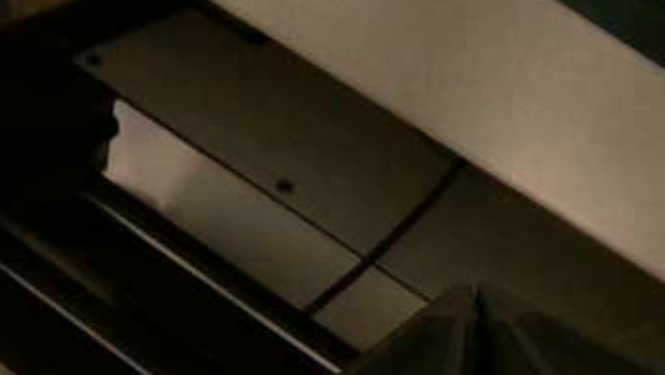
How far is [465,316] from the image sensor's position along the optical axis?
12.1cm

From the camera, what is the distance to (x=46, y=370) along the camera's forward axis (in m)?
0.335

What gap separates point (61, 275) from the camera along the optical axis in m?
0.370

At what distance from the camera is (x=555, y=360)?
0.100m
